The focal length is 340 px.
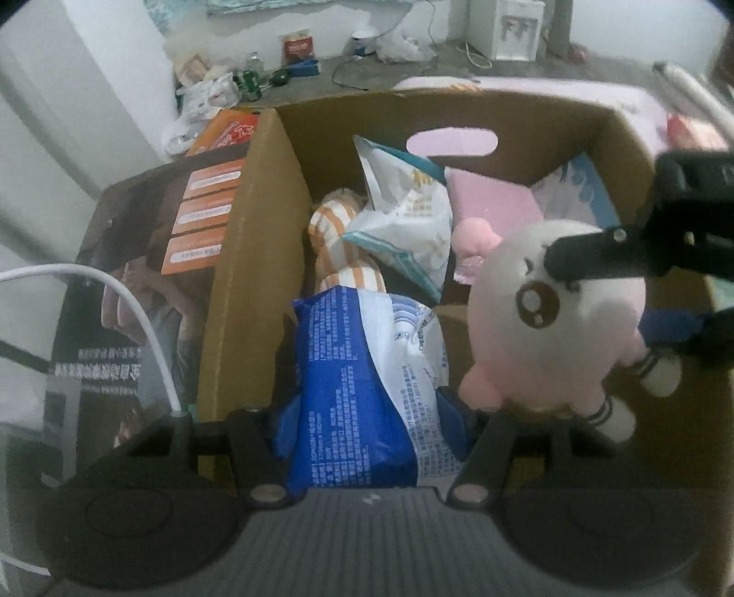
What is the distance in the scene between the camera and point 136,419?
11.49 inches

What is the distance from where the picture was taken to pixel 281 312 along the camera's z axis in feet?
0.715

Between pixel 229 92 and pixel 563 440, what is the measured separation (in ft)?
5.037

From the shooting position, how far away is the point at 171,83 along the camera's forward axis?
1.009 metres

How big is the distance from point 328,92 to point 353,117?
116.7cm

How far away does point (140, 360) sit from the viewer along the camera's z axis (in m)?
0.317

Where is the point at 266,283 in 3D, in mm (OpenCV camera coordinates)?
(-64, -16, 198)

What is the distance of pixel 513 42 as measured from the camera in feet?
3.572

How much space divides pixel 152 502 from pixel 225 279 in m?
0.126

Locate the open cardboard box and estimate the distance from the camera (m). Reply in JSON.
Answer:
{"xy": [257, 221], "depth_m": 0.189}

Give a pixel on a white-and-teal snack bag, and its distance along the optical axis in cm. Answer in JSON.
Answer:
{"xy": [404, 216], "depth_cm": 21.6}

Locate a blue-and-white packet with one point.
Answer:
[367, 368]

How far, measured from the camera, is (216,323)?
0.149 meters

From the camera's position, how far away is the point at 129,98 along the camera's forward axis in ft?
2.531

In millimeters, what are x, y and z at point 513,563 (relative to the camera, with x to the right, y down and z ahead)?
(22, 40, 39)

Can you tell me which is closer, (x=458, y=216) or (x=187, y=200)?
(x=458, y=216)

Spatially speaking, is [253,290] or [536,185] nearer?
[253,290]

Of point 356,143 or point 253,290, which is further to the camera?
point 356,143

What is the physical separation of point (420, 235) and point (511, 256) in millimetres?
88

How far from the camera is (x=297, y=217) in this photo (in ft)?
0.855
